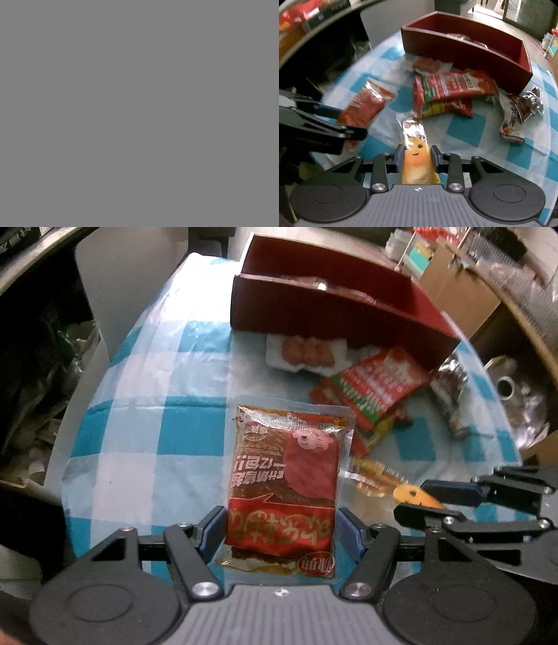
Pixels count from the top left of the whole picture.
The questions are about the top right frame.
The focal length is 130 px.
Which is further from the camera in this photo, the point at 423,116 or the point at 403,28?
the point at 403,28

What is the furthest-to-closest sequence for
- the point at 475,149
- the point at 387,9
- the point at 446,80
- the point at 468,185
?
the point at 387,9, the point at 446,80, the point at 475,149, the point at 468,185

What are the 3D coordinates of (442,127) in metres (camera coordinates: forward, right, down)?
(0.199, 0.039, 0.016)

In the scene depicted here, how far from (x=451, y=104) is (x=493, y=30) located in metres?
0.290

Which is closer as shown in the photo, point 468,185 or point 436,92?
point 468,185

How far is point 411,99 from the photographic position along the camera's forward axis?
0.228m

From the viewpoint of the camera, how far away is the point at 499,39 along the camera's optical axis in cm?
26.9

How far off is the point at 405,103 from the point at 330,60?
409mm

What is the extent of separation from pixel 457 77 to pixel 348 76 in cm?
25.5

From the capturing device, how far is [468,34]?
1.031 ft

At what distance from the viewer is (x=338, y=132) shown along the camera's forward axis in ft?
0.344

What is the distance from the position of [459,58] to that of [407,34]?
12.5 cm

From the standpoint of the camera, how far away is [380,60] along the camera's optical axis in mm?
292

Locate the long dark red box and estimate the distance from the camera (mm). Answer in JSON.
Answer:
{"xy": [467, 52], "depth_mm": 210}

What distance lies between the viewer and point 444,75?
0.209 metres

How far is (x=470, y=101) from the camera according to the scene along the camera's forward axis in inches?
8.34

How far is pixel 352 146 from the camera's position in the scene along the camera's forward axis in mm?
158

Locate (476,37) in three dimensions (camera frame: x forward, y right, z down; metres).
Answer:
(0.308, 0.177, -0.241)
